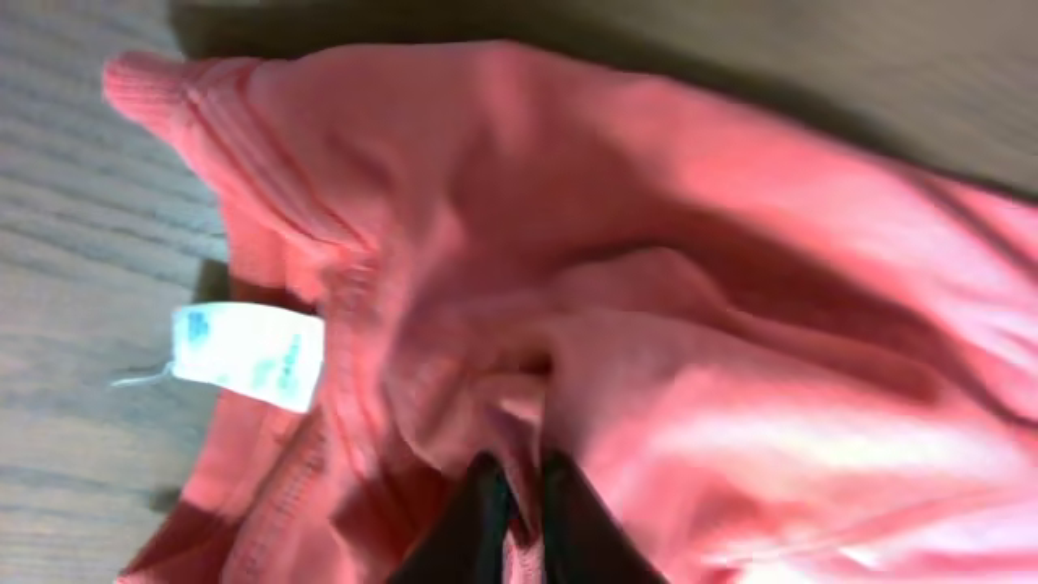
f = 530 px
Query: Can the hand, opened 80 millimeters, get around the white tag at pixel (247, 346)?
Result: Yes
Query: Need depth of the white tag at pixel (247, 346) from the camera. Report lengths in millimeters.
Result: Approximately 135 millimeters
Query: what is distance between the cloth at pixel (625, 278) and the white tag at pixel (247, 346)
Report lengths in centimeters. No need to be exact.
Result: Approximately 10 centimeters
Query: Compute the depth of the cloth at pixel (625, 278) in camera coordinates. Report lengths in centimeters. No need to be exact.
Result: Approximately 13 centimeters
